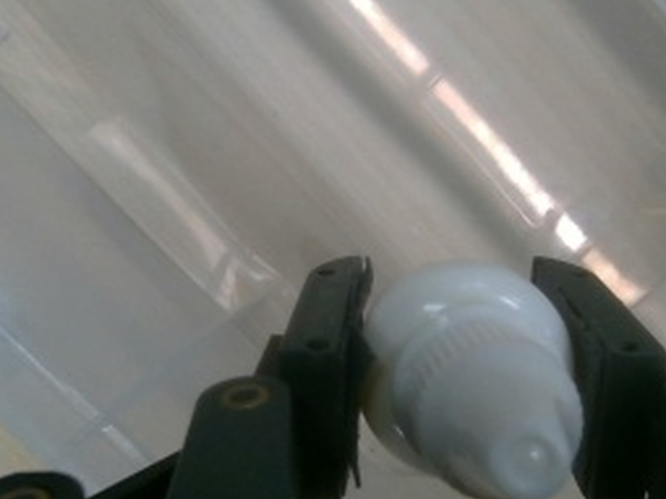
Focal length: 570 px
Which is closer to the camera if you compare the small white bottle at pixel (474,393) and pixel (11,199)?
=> I'd say the small white bottle at pixel (474,393).
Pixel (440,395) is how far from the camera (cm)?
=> 6.7 cm.
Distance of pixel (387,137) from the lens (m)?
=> Somewhere near 0.192 m.
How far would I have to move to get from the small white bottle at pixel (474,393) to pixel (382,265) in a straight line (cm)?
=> Somewhere around 13.3 cm.
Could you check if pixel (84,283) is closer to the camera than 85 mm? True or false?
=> False.
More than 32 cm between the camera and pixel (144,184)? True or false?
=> False.
